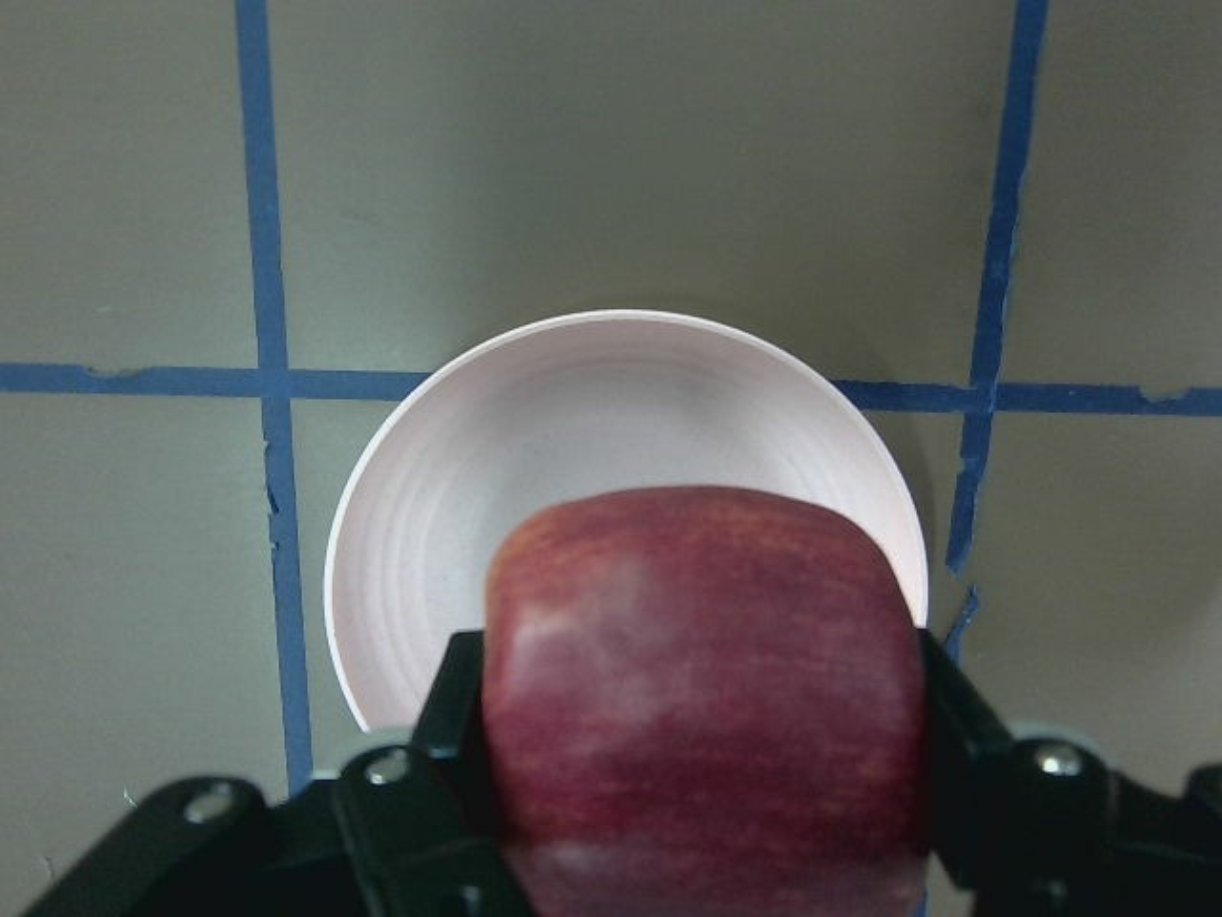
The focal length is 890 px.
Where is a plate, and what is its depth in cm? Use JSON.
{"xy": [587, 402], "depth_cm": 29.6}
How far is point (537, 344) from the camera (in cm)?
27.5
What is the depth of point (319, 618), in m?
0.324
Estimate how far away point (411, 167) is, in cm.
28.6
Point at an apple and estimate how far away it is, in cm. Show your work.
Pixel: (707, 677)
Opposite edges: (484, 701), (923, 701)
Size in pixels = 923 - 484 = 439 px
Real size ≈ 6.3 cm
Distance = focal length * real size / size in pixels = 890 * 6.3 / 439 = 12.8 cm
